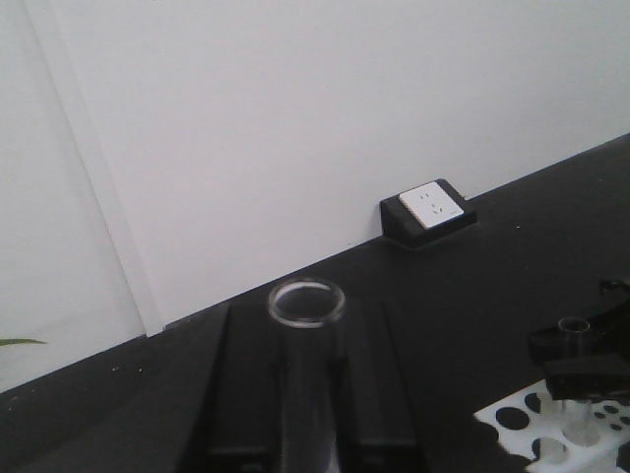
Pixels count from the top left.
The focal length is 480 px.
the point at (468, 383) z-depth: 53.4 centimetres.
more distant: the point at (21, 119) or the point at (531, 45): The point at (531, 45).
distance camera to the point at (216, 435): 7.9 centimetres.
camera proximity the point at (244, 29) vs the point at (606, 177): The point at (244, 29).
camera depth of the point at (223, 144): 71.1 centimetres.
